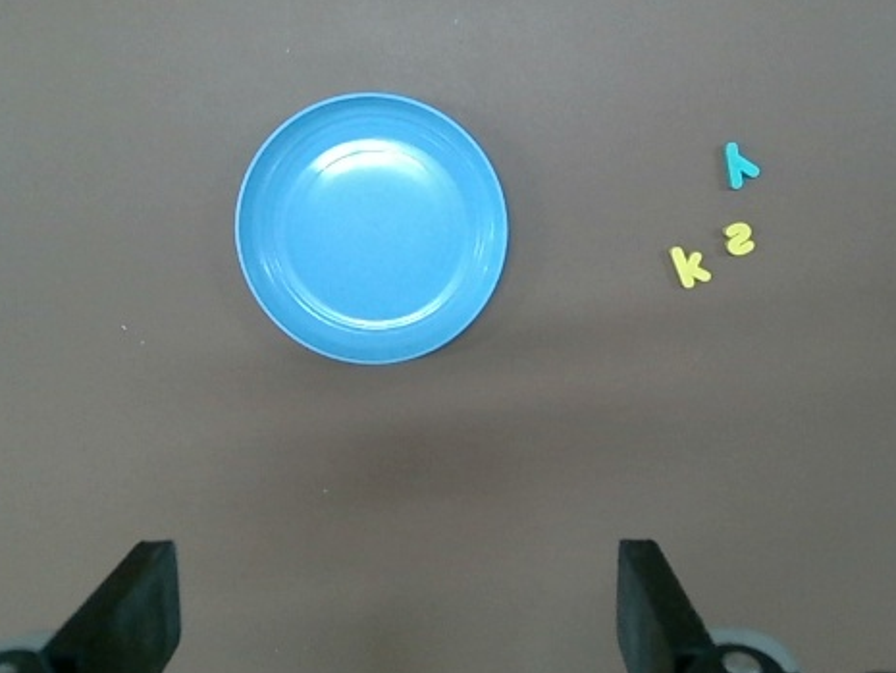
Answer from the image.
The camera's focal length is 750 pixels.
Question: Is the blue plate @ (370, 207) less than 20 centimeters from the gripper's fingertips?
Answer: No

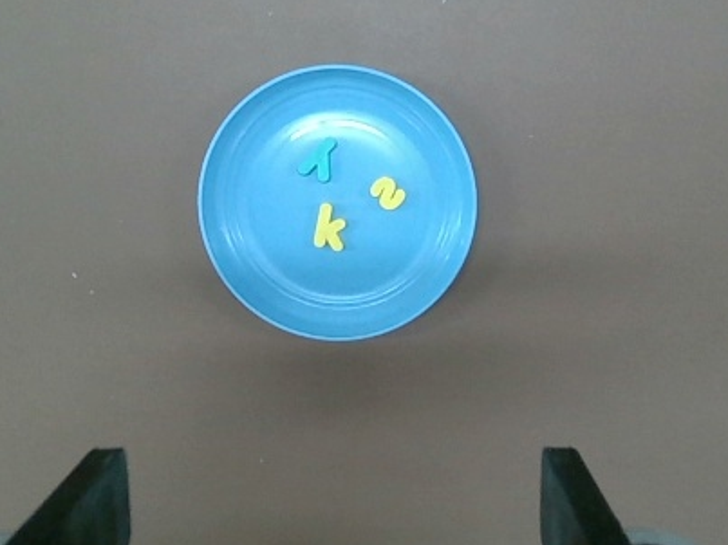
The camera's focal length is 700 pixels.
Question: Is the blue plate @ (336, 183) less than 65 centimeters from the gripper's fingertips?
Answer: Yes

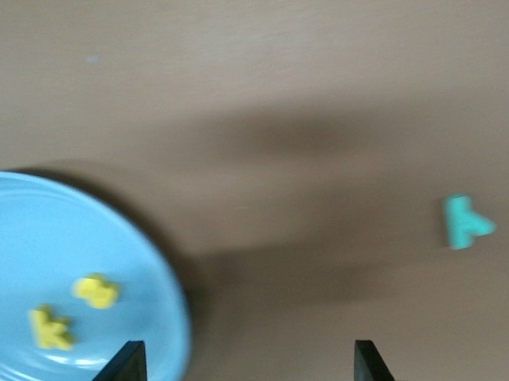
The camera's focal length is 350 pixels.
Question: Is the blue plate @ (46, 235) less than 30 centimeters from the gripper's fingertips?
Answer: Yes

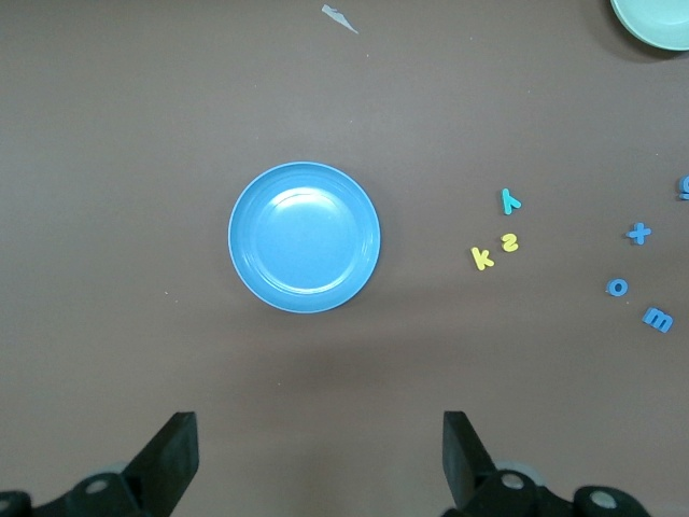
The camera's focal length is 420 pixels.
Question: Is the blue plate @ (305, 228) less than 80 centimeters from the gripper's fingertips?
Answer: Yes

